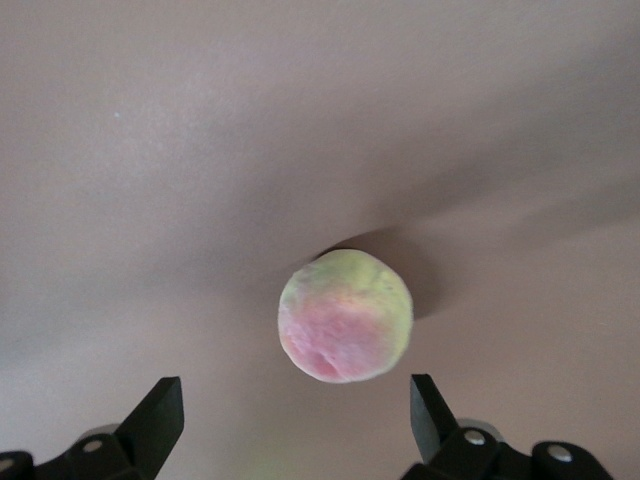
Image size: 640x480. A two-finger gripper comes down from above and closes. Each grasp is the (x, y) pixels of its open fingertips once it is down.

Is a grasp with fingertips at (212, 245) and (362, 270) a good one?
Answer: No

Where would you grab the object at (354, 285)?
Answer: [[272, 314], [420, 319]]

